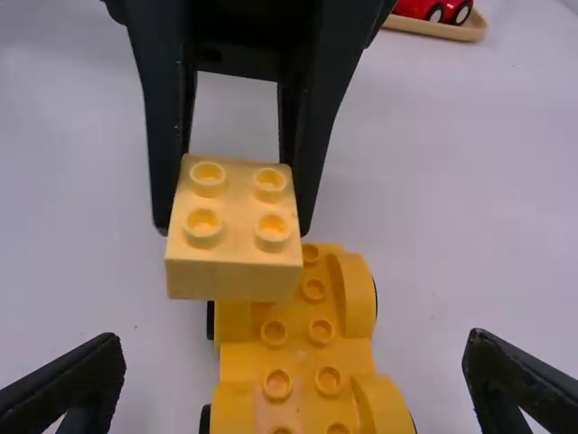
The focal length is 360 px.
Prompt: Please determine whether the held block near <233, 231> is closer to the camera than pixel <564, 209>. Reply YES or NO.
Response: YES

Prompt: Is pixel <322, 232> nearer to the camera than pixel <547, 30>, or the other way round?
Response: pixel <322, 232>

Prompt: What's the z-distance of pixel <396, 316> from the camera?
Response: 153 mm

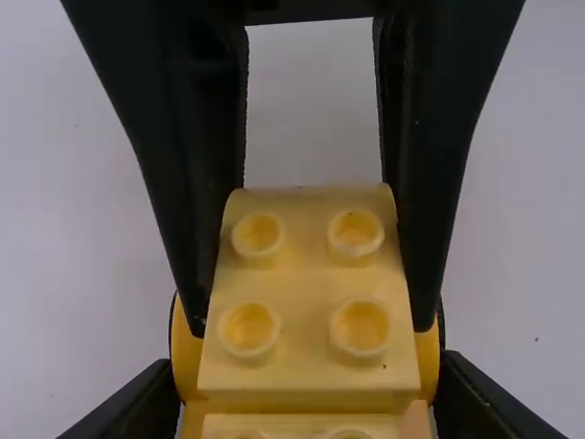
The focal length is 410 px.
Prompt: Please determine whether the yellow blocks near <308, 336> is closer to the camera than pixel <580, 66>. Reply YES or NO.
Response: YES

Prompt: Is pixel <69, 316> nearer to the camera than pixel <278, 287>, or the other way round?
Response: pixel <278, 287>

Prompt: What's the z-distance of pixel <29, 308> from the camera?
Response: 125 mm

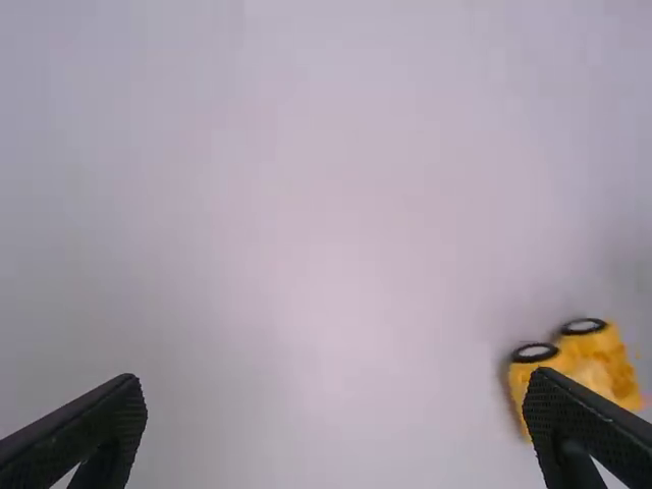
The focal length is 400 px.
Prompt: Please determine whether pixel <585, 234> is closer to the camera than pixel <581, 406>. Reply YES or NO.
Response: NO

Prompt: Is pixel <282, 404> nearer to the camera than pixel <315, 95>, or the other way round?
Response: pixel <282, 404>

Prompt: What's the z-distance of the car near <585, 357> from the camera?
Response: 254 mm

